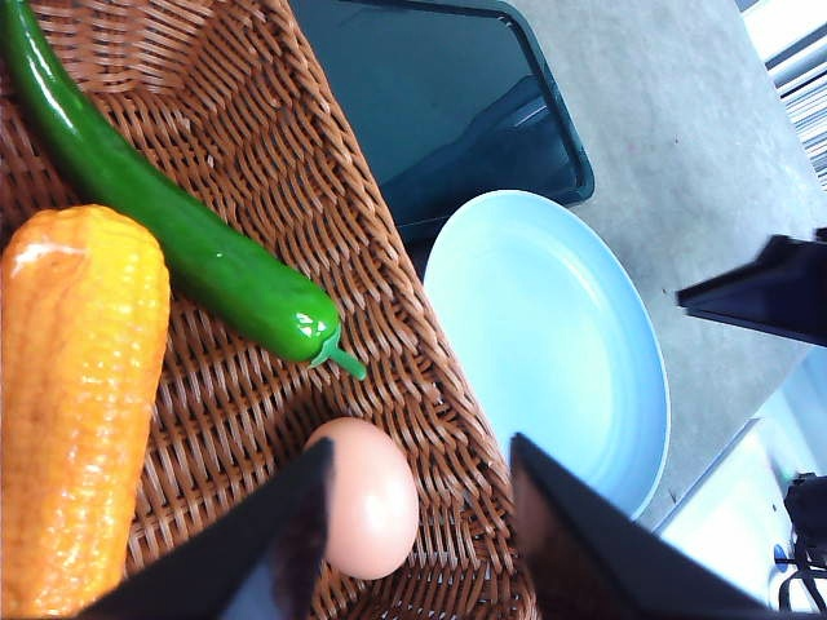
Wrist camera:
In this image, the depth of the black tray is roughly 15.1 inches.
